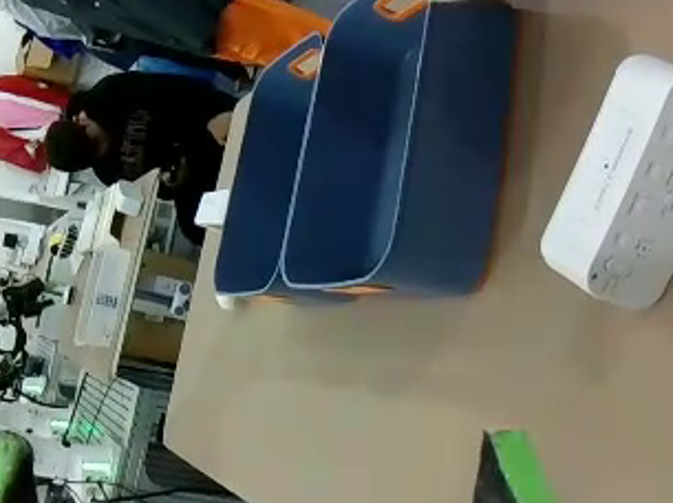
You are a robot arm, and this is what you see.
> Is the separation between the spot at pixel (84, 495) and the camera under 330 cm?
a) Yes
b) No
a
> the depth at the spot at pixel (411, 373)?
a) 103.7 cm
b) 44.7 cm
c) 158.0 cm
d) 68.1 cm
d
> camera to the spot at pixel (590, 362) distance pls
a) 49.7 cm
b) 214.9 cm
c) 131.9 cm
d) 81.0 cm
a
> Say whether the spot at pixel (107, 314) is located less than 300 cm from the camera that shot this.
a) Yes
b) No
a
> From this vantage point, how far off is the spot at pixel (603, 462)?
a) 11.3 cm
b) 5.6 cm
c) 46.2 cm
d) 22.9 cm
c
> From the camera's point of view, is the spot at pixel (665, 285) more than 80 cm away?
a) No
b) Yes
a
